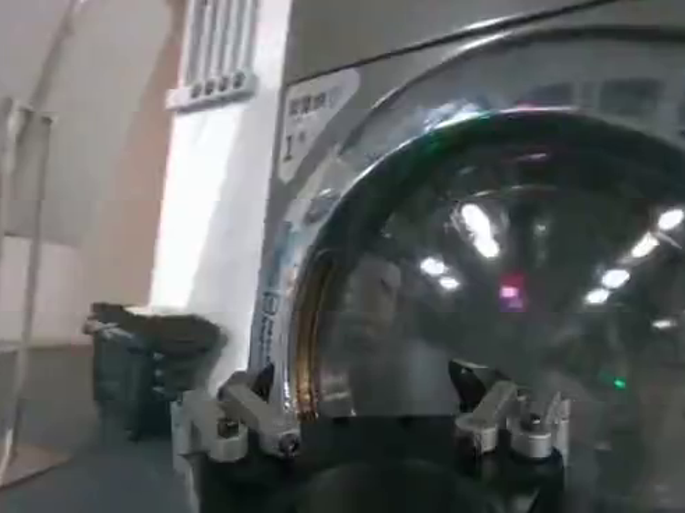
How far off is the point at x=99, y=354 from the point at x=225, y=141? I need it in feet.

Approximately 3.0 feet.

Does the point at x=243, y=301 appear deeper in the image than the point at x=296, y=124? Answer yes or no.

yes

Compute the depth of the point at x=10, y=95 in camera coordinates. I need it in feet.

I'd say 4.0 feet.

How far is the point at x=225, y=141 from where the picture was taken? I need it in feet.

Its depth is about 6.1 feet.

If I'm looking through this camera, how far away is the point at x=221, y=363? I need it in feet.

Approximately 5.7 feet.

How far do you reckon the point at x=10, y=95 is from the point at x=296, y=124? I need it in feet.

3.5 feet

Tell me the distance from the viewpoint to the point at x=99, y=354. I need it in feet.

Close to 5.4 feet.

How far away from the viewer does the point at x=120, y=29 sit? I need it in feet.

Approximately 4.7 feet.

